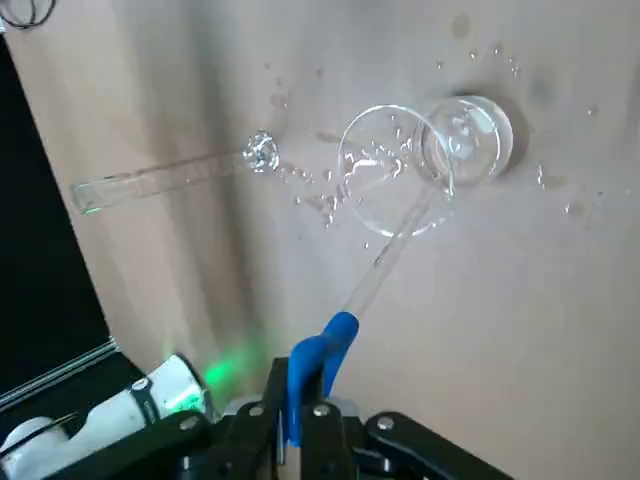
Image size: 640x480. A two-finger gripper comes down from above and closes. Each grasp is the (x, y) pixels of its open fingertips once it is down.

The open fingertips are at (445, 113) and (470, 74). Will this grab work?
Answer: No

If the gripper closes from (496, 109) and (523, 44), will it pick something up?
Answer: No

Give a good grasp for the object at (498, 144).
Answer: [[463, 130], [489, 90]]

